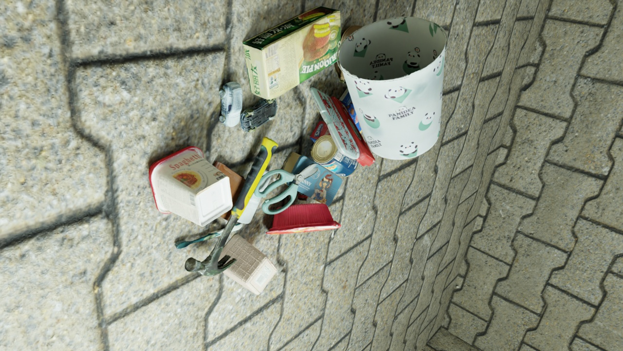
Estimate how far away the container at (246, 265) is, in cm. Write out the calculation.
Endpoints: (223, 247), (269, 282)
Actual size: about 13.5 cm
Size in pixels = sqrt((269 - 223)^2 + (282 - 247)^2) = 58 px
Focal length: about 450 px
Depth = focal length * actual size / size in pixels = 450 * 13.5 / 58 = 104.7 cm
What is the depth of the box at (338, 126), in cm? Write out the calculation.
Endpoints: (317, 89), (362, 165)
Actual size: about 21.6 cm
Size in pixels = sqrt((362 - 317)^2 + (165 - 89)^2) = 88 px
Depth = focal length * actual size / size in pixels = 450 * 21.6 / 88 = 110.5 cm
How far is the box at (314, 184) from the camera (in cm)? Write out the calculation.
Endpoints: (282, 165), (334, 196)
Actual size: about 15.4 cm
Size in pixels = sqrt((334 - 282)^2 + (196 - 165)^2) = 61 px
Depth = focal length * actual size / size in pixels = 450 * 15.4 / 61 = 113.6 cm
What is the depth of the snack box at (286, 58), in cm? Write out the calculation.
Endpoints: (248, 75), (341, 30)
Actual size: about 21.7 cm
Size in pixels = sqrt((341 - 248)^2 + (75 - 30)^2) = 103 px
Depth = focal length * actual size / size in pixels = 450 * 21.7 / 103 = 94.8 cm
